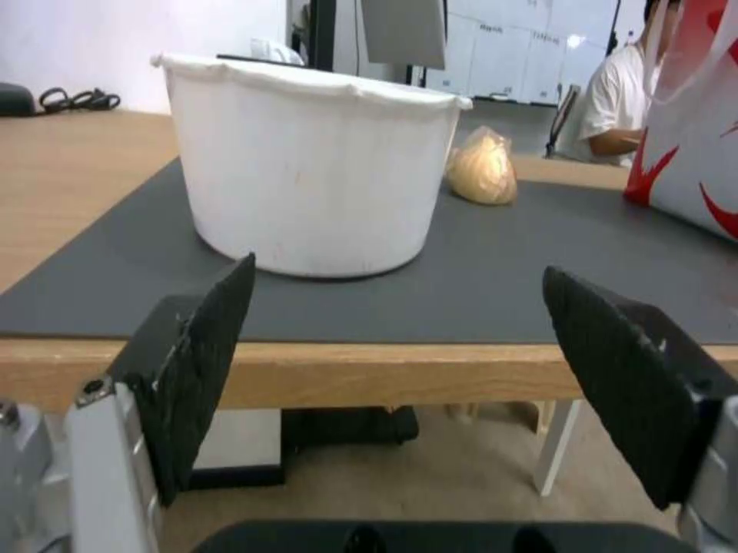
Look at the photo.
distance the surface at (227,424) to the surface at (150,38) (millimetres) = 701
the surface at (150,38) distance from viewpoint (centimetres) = 71
